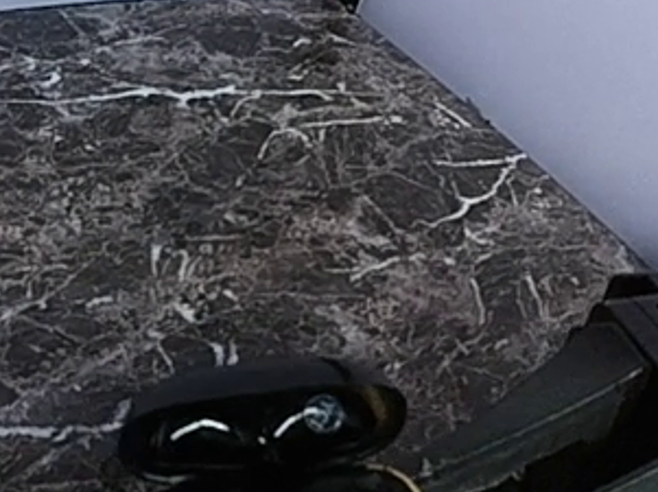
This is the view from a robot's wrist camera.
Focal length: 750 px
Checking: how far is the spot at (215,68) from my camera right now? 59.0 cm
Checking: how far is the spot at (66,394) from my camera right now? 33.4 cm
Checking: how far is the spot at (313,103) from my camera right now? 60.3 cm
Checking: how far is the spot at (215,151) from my camera right now? 51.0 cm
Checking: how far is the spot at (121,66) from my camera right now? 54.8 cm
